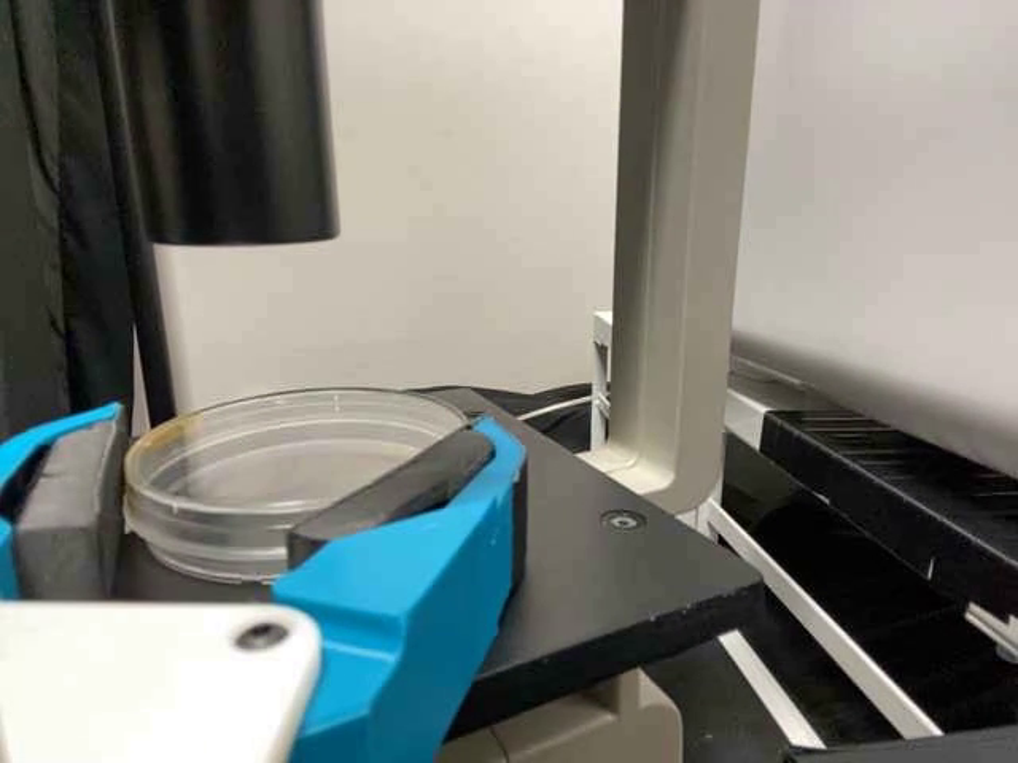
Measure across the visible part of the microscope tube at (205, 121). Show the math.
Actual span: about 4.0 cm
Opposite edges: (136, 127), (326, 112)
Span in pixels = sqrt((326 - 136)^2 + (127 - 112)^2) = 191 px
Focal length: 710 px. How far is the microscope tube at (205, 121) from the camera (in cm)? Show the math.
Distance from the camera = focal length * actual span / span in pixels = 710 * 4.0 / 191 = 14.9 cm
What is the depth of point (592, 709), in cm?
20.8
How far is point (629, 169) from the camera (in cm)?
23.7
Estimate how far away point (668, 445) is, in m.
0.25
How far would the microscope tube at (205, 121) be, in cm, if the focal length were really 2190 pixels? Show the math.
Distance from the camera = focal length * actual span / span in pixels = 2190 * 4.0 / 191 = 45.9 cm
